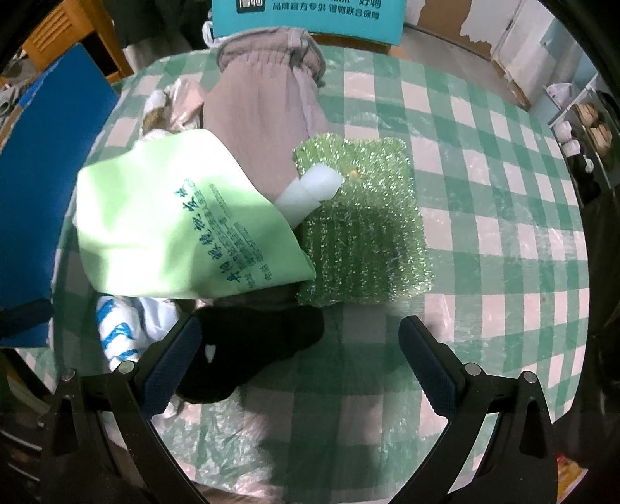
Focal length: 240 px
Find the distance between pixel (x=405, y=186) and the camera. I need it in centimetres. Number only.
13.3
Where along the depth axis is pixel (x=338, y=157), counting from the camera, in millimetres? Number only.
134
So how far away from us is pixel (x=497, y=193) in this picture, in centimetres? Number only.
16.9
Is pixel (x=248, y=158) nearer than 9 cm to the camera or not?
no
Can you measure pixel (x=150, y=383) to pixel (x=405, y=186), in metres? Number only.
0.161
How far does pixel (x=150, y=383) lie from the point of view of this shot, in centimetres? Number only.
6.0
